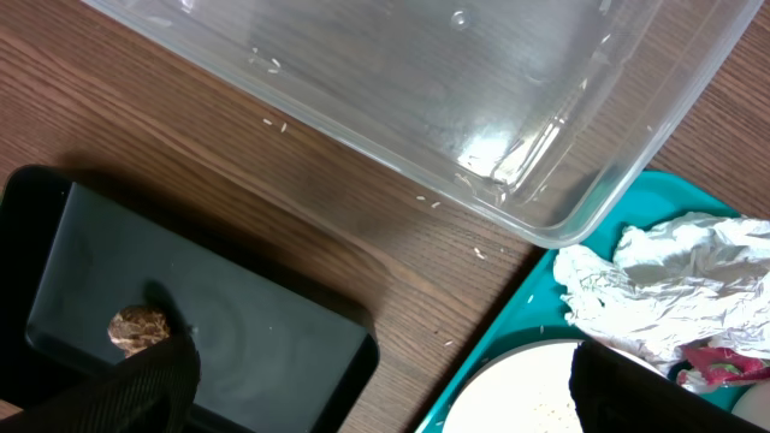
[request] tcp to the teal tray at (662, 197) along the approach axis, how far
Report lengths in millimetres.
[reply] The gripper's remaining advance to be level with the teal tray at (662, 197) is 173 mm.
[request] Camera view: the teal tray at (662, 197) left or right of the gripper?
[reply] With respect to the fingers, the teal tray at (662, 197) is located on the right.
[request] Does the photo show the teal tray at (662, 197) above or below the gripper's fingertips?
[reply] The teal tray at (662, 197) appears above the gripper's fingertips in the photo.
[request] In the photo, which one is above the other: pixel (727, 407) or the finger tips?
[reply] The finger tips appear above pixel (727, 407) in the photo.
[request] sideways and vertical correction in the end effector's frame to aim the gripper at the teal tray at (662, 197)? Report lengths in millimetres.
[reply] To center the teal tray at (662, 197) on the tool axis, the gripper moves 189 mm right and 32 mm down.
